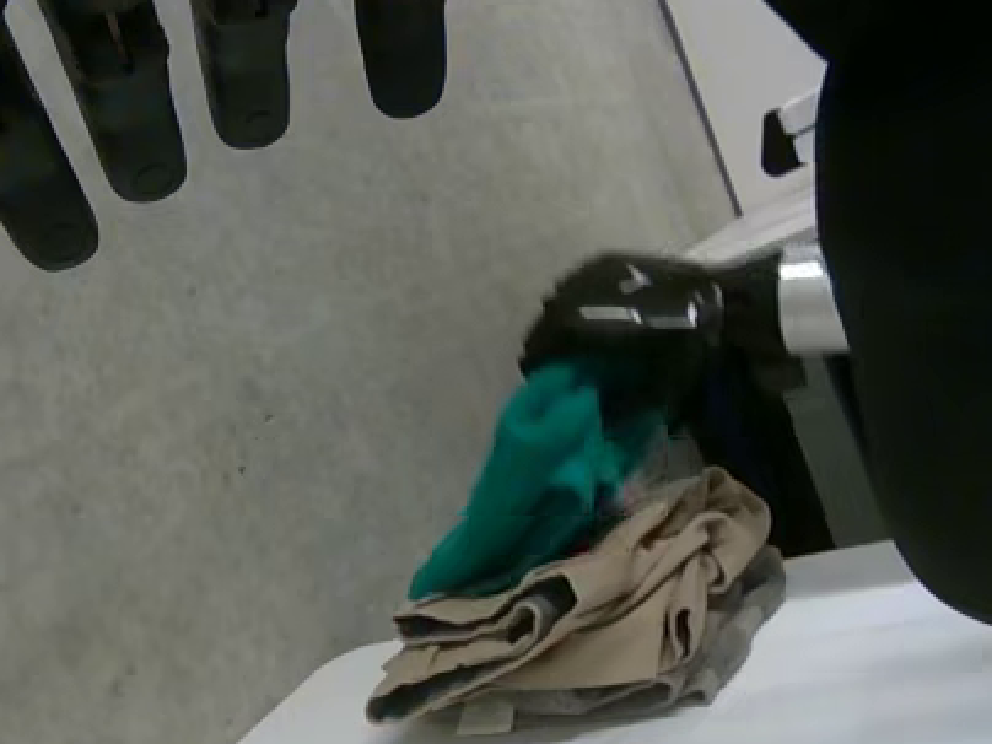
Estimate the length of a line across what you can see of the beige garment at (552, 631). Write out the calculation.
True size ≈ 29.4 cm
Edges: (368, 716), (768, 533)
Size in pixels = √((768 - 368)² + (716 - 533)²) = 440 px
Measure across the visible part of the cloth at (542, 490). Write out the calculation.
True size ≈ 14.8 cm
Edges: (484, 593), (600, 390)
Size in pixels = √((600 - 484)² + (593 - 390)²) = 234 px
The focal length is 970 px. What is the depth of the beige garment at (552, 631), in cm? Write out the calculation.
Distance from the camera = focal length × true size / size in pixels = 970 × 29.4 / 440 = 64.8 cm
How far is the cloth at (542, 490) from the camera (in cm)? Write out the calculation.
Distance from the camera = focal length × true size / size in pixels = 970 × 14.8 / 234 = 61.4 cm
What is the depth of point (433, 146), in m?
1.391
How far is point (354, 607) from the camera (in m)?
1.027
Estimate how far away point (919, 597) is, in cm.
57.8
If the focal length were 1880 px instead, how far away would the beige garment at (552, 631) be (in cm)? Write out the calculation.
Distance from the camera = focal length × true size / size in pixels = 1880 × 29.4 / 440 = 125.6 cm
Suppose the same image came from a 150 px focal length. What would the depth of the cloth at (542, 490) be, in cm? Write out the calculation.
Distance from the camera = focal length × true size / size in pixels = 150 × 14.8 / 234 = 9.5 cm
